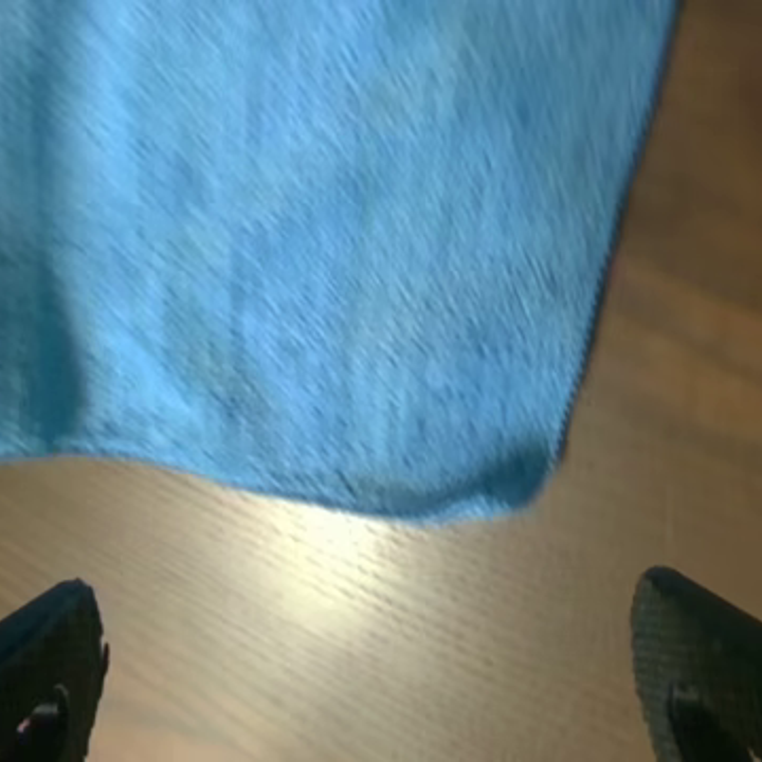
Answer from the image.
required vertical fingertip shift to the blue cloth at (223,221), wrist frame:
2.9 centimeters up
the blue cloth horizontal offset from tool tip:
3.9 centimeters left
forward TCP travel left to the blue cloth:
13.2 centimeters
